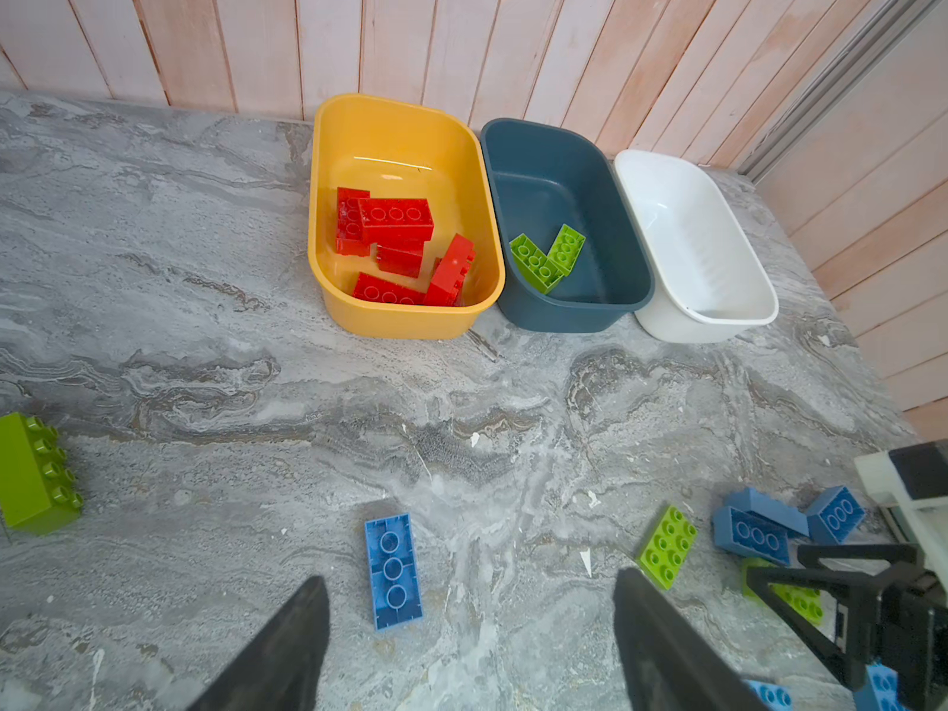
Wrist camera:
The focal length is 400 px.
Question: Would you say the blue lego at (394, 581) is wider than 0.018 meters? Reply YES or NO.
Answer: YES.

Question: Pick the nearer of the blue lego at (394, 581) and the yellow tub at (394, 149).
Answer: blue lego

Question: Where along the depth axis is the lime green lego at (39, 499), counting from the camera (meters)? Leave out the unit.
Answer: 0.225

